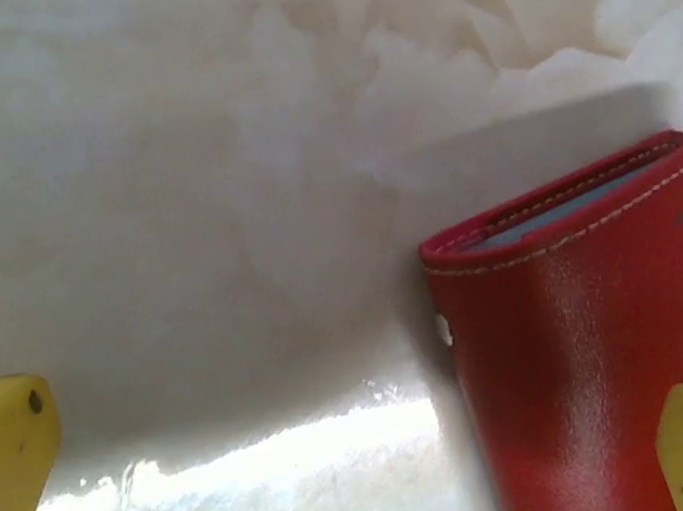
Q: The red wallet — how far ahead of the fingertips along the approach axis, in meters? Digits only.
A: 0.021
Q: Horizontal and vertical move so the jaws point at the red wallet, in meters?
A: right 0.045, up 0.008
